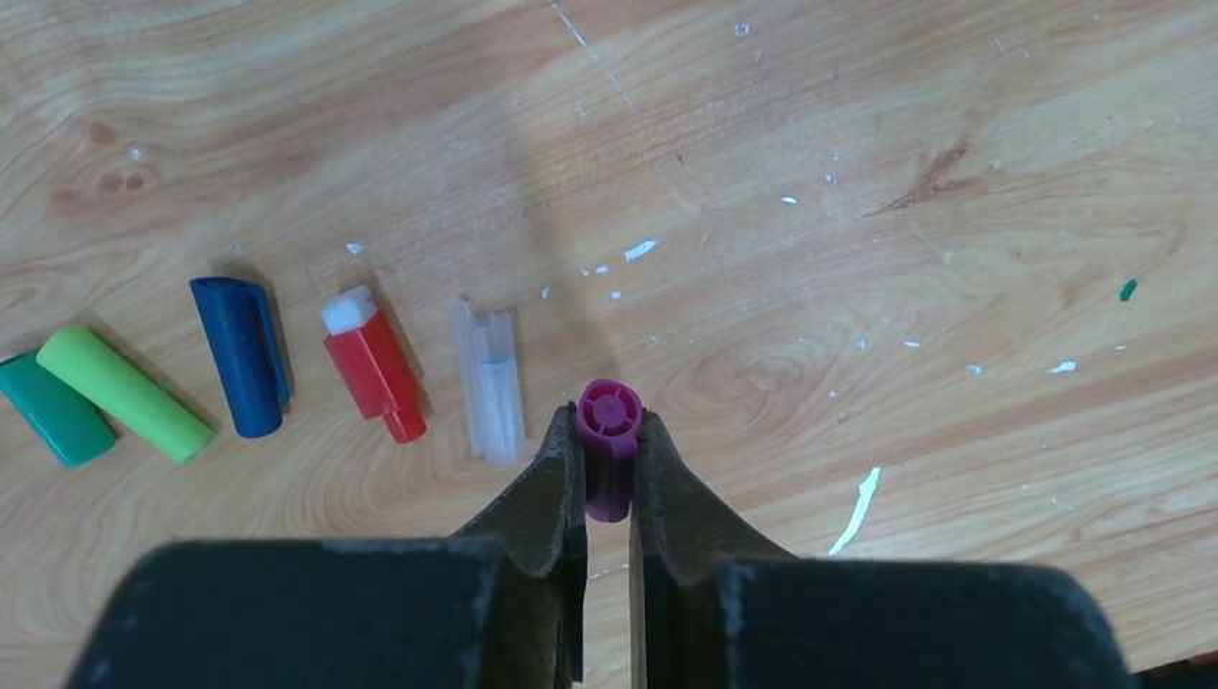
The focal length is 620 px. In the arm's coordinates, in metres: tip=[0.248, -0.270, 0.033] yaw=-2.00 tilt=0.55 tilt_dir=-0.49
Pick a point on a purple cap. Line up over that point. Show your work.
Purple cap: at (611, 408)
Spot straight below the gripper: (611, 388)
Offset right in the image ≈ -0.002 m
Offset up in the image ≈ 0.012 m (as if seen from straight overhead; perspective puts the point's pixel below the landing spot)
Image right, in the arm's axes = (cos(yaw), sin(yaw)) = (cos(-2.00), sin(-2.00)) = (-0.416, -0.909)
Image up, in the arm's axes = (-sin(yaw), cos(yaw)) = (0.909, -0.416)
Move = offset right · image right + offset up · image up = -0.002 · (-0.416, -0.909) + 0.012 · (0.909, -0.416) = (0.012, -0.003) m
Goal = tip + move = (0.248, -0.270) + (0.012, -0.003) = (0.260, -0.273) m
Distance to move = √(0.012² + (-0.003)²) = 0.012 m
Lined up before the move (within 0.02 m)? 0.012 < 0.02, so yes
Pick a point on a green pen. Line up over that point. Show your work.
Green pen: at (78, 358)
Spot straight below the gripper: (611, 388)
Offset right in the image ≈ -0.130 m
Offset up in the image ≈ 0.012 m
Image right, in the arm's axes = (cos(yaw), sin(yaw)) = (cos(-2.00), sin(-2.00)) = (-0.416, -0.909)
Image up, in the arm's axes = (-sin(yaw), cos(yaw)) = (0.909, -0.416)
Move = offset right · image right + offset up · image up = -0.130 · (-0.416, -0.909) + 0.012 · (0.909, -0.416) = (0.065, 0.113) m
Goal = tip + move = (0.248, -0.270) + (0.065, 0.113) = (0.313, -0.157) m
Distance to move = √(0.065² + 0.113²) = 0.130 m
Lined up before the move (within 0.02 m)? 0.130 ≥ 0.02, so no
